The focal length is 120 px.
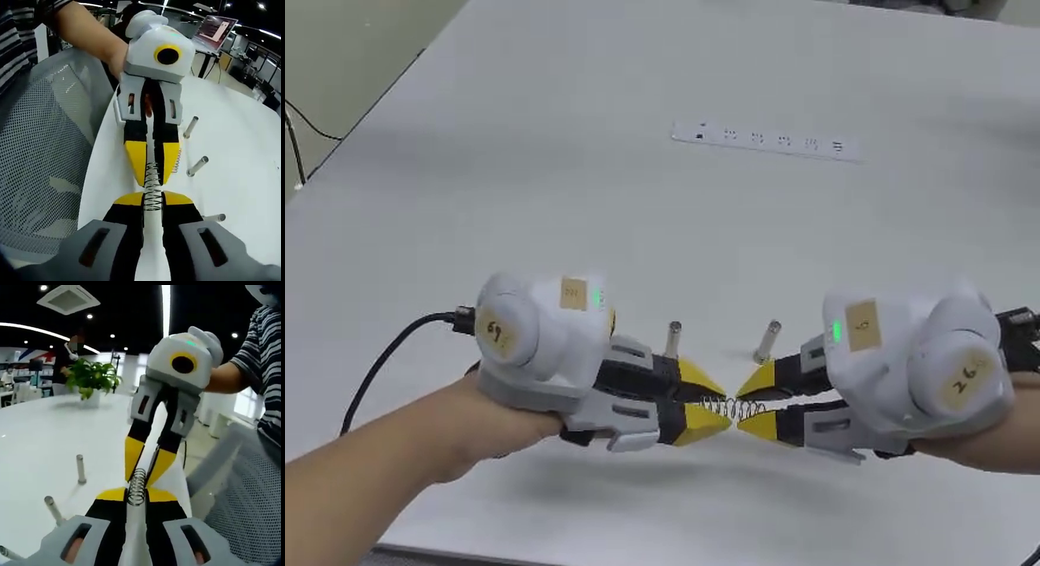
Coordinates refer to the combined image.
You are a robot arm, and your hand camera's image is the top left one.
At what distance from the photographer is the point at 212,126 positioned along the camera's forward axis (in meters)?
0.303

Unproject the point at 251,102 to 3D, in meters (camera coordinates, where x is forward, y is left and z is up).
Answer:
(0.485, -0.647, 0.223)

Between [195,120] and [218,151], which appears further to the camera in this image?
[218,151]

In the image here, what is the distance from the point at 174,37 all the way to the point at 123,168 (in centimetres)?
20.3

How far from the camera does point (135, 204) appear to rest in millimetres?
86

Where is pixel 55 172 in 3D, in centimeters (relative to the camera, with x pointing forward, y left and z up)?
(17.4, 14.7, -5.5)

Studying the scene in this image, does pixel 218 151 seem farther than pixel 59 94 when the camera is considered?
Yes

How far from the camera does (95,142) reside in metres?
0.239

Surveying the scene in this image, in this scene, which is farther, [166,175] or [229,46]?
[229,46]

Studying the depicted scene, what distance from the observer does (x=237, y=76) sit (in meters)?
3.016

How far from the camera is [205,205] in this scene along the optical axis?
0.176 metres

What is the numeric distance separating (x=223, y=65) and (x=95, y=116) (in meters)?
4.960

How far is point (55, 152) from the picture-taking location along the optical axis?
180 millimetres

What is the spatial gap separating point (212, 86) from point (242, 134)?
0.984 feet

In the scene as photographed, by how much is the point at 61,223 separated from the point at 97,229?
0.582 feet

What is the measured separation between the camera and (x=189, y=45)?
8.9 centimetres

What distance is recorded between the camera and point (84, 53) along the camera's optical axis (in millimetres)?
223

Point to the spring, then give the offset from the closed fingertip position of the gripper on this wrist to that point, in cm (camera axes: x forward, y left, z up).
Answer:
(154, 187), offset (-0.3, -0.2, 1.1)
